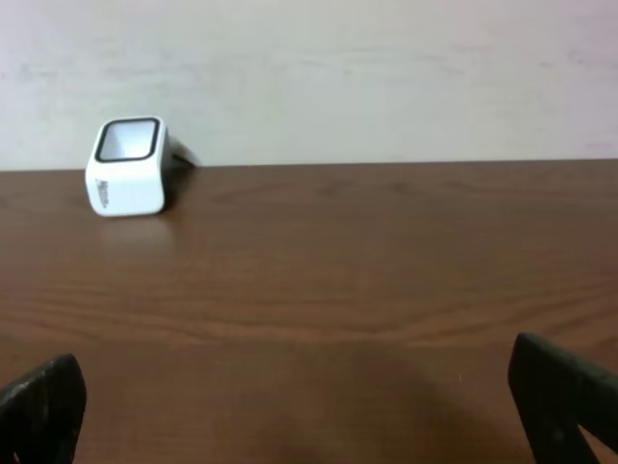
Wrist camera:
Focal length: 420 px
fingertips to the scanner, forward component along the tool axis only?
Answer:
around 0.386 meters
left or right to line up w/ the scanner?
Answer:
left
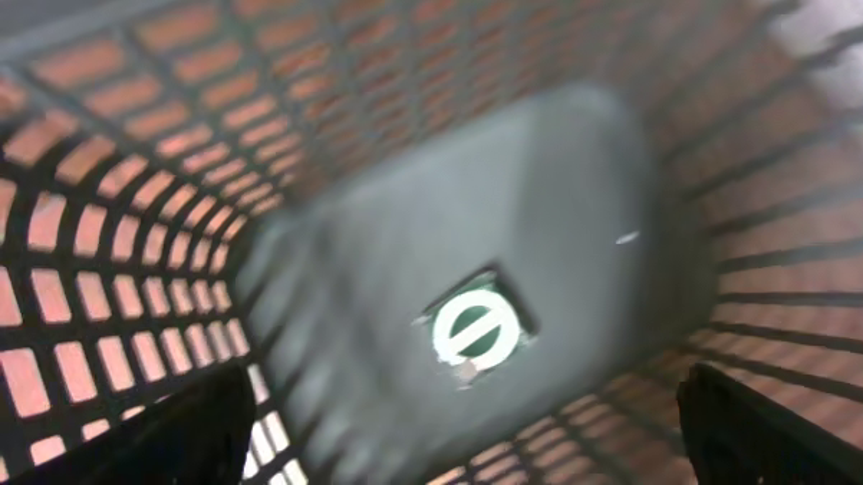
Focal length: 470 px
fingertips to the round green-and-white label seen at (474, 326), forward component along the tool axis only?
Answer:
around 0.204 meters
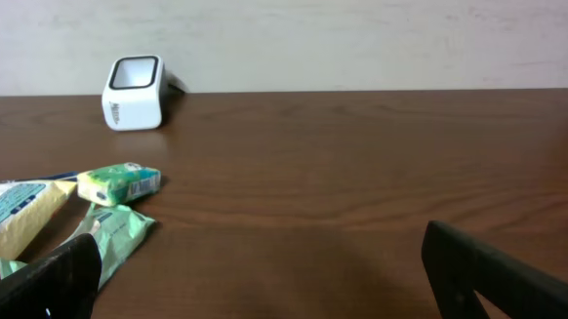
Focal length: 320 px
fingertips to the scanner, forward component along the tool axis only?
Answer:
around 0.385 meters
